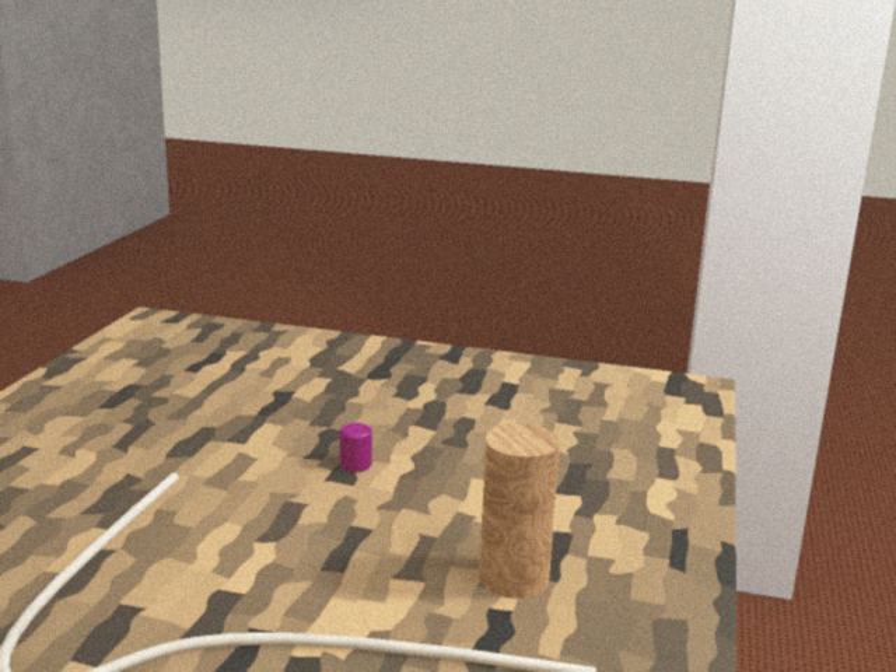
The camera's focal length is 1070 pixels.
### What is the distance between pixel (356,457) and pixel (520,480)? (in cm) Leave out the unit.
18

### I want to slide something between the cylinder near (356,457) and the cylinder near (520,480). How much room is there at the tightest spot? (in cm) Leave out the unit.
14

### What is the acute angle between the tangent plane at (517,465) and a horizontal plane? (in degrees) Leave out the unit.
90

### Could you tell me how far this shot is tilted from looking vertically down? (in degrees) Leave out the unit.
69

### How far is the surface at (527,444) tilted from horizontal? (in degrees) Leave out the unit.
0

